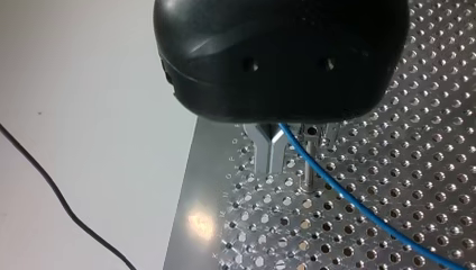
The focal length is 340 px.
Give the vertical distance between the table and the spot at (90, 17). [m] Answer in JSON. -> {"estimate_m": 0.000}
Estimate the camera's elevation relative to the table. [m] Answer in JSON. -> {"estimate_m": 0.334}
